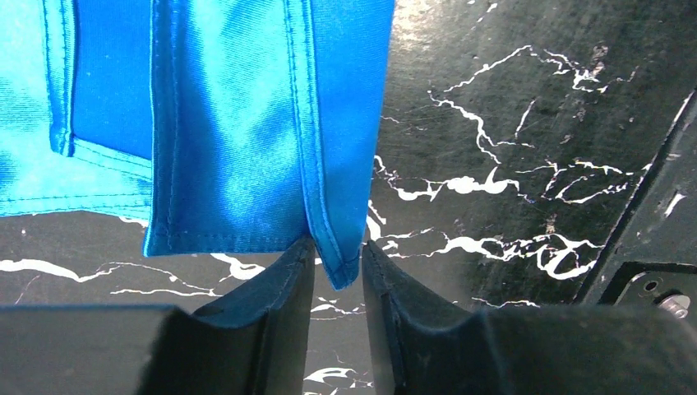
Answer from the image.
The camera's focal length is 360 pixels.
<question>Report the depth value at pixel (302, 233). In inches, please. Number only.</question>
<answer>5.7</answer>
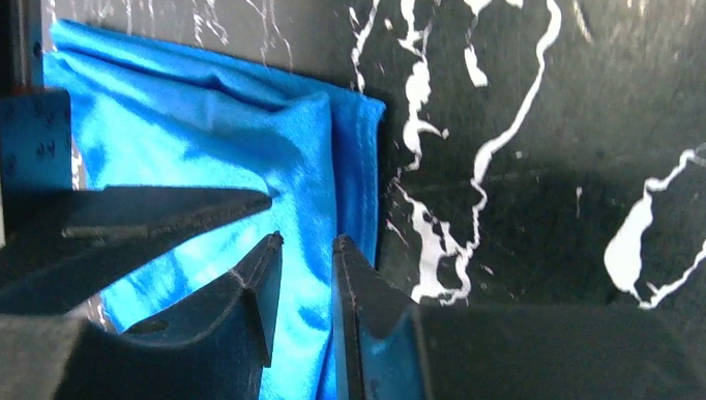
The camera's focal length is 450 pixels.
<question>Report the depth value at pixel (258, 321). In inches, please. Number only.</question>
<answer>4.0</answer>
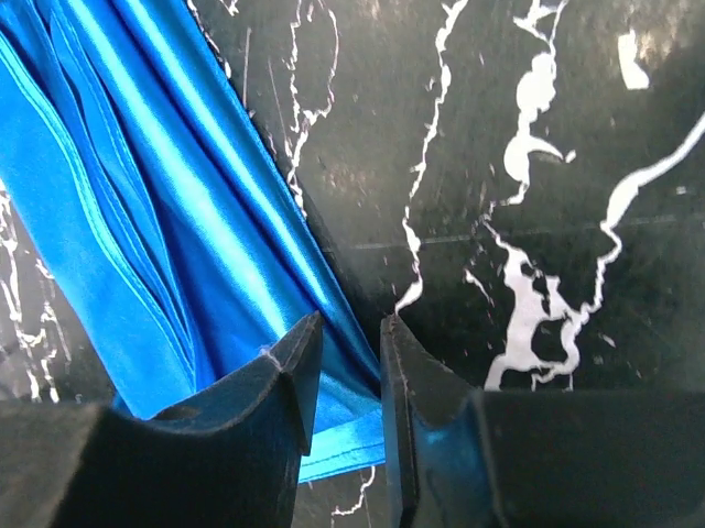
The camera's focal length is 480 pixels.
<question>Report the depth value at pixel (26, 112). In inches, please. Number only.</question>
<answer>8.7</answer>
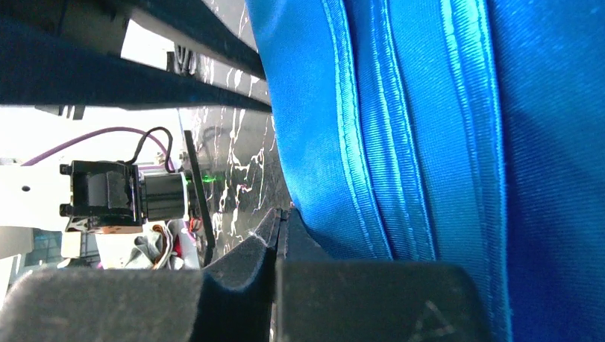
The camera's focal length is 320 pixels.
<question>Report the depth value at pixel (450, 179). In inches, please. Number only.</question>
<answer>3.1</answer>
